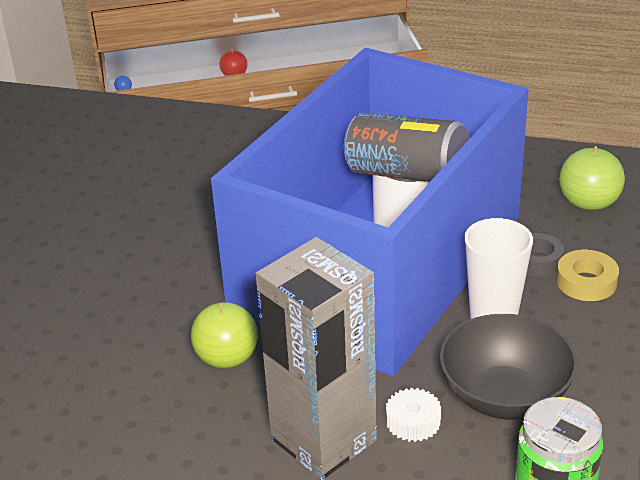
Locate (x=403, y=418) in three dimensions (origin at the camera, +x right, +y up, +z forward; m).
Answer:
(0.077, -0.164, 1.060)

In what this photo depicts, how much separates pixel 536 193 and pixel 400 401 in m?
0.399

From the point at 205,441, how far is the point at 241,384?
0.080 meters

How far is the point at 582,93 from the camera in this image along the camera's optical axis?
3365 mm

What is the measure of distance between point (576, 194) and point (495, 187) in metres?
0.128

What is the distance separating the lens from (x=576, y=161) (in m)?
1.306

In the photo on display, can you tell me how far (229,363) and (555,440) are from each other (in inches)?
13.55

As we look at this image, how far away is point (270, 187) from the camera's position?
119.8cm

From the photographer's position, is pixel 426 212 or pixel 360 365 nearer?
pixel 360 365

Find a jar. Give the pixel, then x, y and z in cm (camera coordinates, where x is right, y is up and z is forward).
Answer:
(559,442), at (19.1, -16.1, 92.0)

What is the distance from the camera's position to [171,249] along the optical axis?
1308mm

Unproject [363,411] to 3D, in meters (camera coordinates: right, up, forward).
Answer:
(0.039, -0.152, 1.027)

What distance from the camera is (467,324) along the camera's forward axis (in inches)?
44.05

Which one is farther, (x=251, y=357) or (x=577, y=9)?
(x=577, y=9)

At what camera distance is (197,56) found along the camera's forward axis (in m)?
2.872

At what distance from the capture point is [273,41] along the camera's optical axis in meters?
2.890

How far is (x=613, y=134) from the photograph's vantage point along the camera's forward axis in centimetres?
318.3

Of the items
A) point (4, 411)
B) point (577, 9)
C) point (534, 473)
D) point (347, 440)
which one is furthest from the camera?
point (577, 9)

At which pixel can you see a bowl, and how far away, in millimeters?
(507, 363), 1129 millimeters
